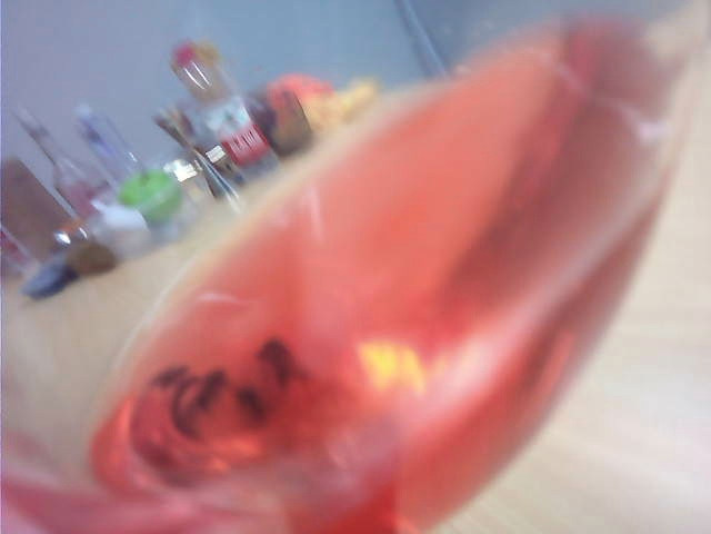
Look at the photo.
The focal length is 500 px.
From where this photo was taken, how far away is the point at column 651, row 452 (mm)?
Approximately 201mm.
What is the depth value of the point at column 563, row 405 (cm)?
Approximately 23.8cm.
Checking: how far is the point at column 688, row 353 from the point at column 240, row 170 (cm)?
Approximately 72.8cm.
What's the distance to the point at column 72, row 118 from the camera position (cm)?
Approximately 94.0cm.
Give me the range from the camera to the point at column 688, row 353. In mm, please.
Approximately 230mm.
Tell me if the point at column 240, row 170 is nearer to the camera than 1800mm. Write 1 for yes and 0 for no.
1
